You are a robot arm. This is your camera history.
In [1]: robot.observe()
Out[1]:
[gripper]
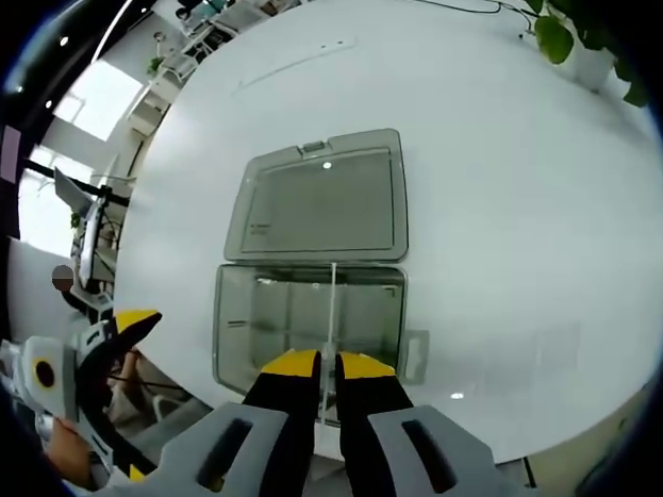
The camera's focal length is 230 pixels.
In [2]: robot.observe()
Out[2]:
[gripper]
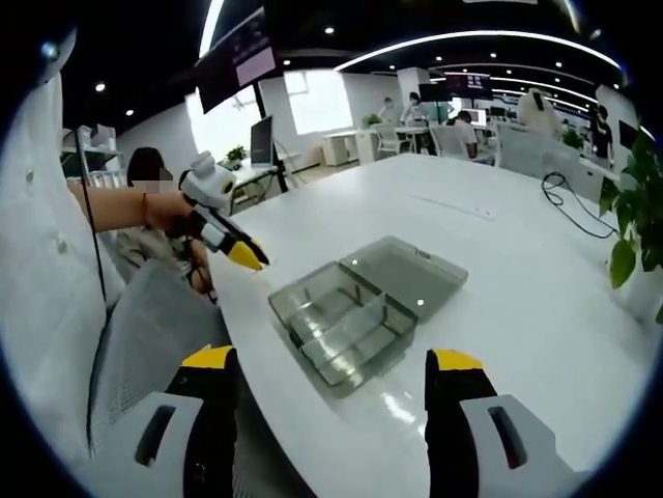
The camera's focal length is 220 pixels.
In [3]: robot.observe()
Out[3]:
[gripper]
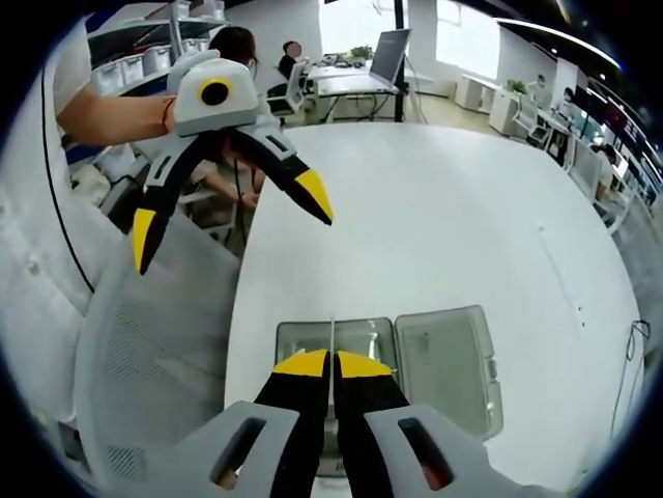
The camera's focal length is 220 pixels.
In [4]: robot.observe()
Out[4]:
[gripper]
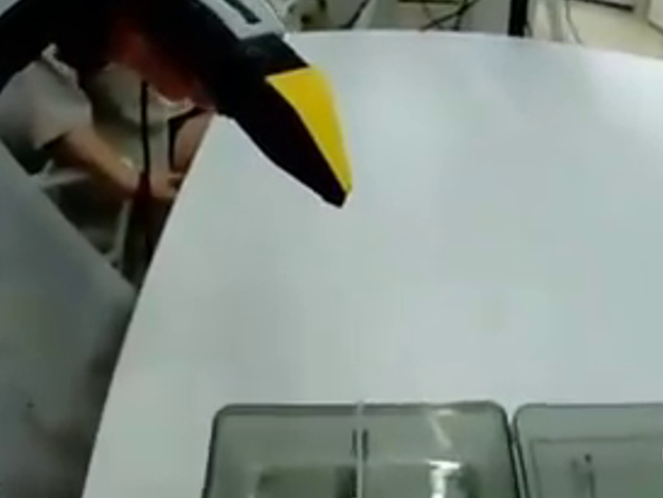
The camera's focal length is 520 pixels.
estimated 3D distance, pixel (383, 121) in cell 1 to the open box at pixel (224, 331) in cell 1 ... 266 millimeters
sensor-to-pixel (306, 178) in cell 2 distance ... 4313 millimeters
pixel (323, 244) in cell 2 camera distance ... 468 millimeters
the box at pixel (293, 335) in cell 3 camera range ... 212 millimeters
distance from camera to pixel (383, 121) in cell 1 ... 210 millimeters
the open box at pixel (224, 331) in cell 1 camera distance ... 183 millimeters
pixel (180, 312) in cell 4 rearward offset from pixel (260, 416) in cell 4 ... 107 millimeters
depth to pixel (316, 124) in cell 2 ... 4716 millimeters
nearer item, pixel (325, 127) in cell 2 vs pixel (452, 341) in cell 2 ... pixel (452, 341) in cell 2
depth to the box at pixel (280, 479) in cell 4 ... 212 millimeters
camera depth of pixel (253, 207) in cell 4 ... 373 millimeters
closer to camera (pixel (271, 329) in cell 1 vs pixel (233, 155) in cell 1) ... pixel (271, 329) in cell 1
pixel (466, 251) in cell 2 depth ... 348 millimeters
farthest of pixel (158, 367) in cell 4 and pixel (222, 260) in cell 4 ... pixel (222, 260) in cell 4
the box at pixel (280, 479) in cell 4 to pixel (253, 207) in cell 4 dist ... 212 millimeters
